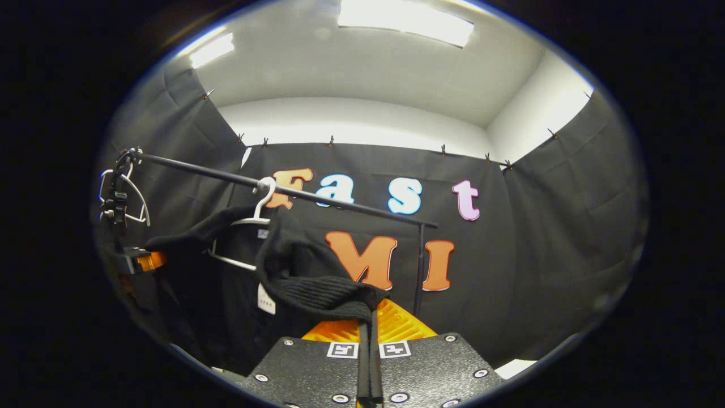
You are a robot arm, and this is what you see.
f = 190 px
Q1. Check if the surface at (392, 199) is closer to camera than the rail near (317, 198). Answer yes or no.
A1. No

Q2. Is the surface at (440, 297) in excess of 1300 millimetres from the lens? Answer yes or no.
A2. No

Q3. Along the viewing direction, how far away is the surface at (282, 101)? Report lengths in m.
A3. Depth: 1.83 metres.

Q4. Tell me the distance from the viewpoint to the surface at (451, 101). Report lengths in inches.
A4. About 74 inches.

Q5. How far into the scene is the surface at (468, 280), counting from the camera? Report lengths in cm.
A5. It's about 80 centimetres away.

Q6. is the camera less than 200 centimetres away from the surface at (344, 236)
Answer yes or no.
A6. Yes

